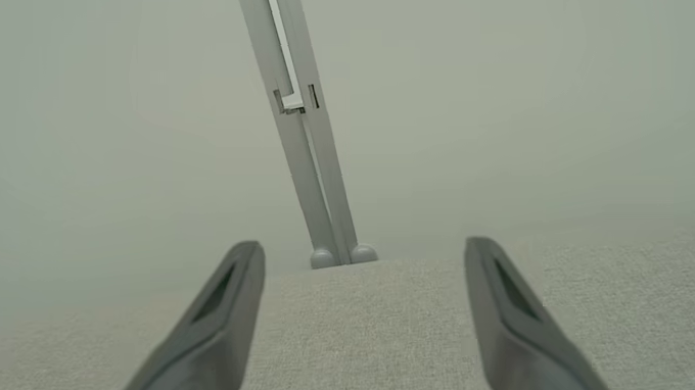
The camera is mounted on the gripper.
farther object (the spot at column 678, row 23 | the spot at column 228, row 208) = spot at column 228, row 208
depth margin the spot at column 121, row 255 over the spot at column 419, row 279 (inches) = 16.8
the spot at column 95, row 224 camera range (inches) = 33.6
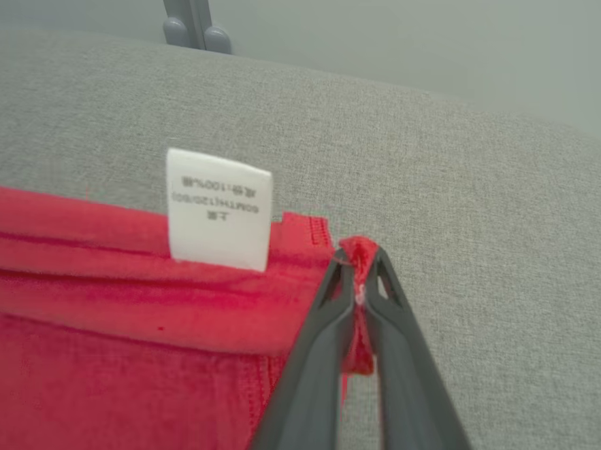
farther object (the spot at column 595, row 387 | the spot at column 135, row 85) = spot at column 135, row 85
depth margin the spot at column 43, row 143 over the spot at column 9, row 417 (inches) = 3.2
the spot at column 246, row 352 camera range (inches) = 5.4
